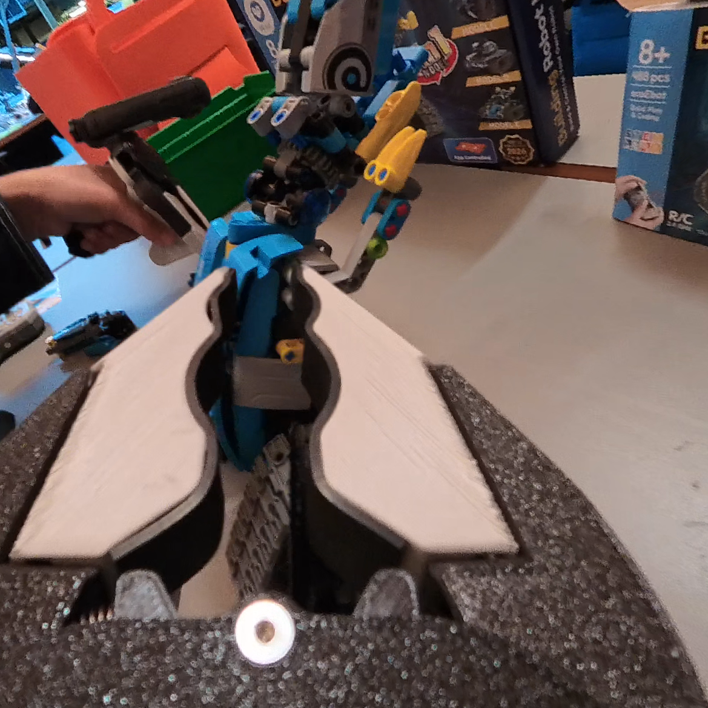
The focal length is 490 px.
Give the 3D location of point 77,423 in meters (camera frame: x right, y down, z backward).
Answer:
(-0.047, 0.011, -0.076)

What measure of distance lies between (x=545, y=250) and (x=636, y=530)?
20.4 centimetres

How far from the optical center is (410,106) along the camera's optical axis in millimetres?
199

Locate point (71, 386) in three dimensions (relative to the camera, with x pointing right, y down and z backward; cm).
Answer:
(-5.3, 0.6, -8.3)

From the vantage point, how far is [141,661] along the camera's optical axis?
4.9 centimetres

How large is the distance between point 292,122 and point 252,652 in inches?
6.67

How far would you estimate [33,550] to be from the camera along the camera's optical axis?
0.06m

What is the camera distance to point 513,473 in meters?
0.08

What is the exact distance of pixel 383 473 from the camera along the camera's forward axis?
7.7 cm

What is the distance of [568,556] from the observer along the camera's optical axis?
0.07 meters

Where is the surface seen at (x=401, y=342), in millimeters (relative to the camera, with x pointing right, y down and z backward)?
(8, -3, -105)

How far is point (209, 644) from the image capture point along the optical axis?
51 millimetres

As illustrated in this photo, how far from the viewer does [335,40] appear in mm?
168

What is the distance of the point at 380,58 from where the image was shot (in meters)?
0.18
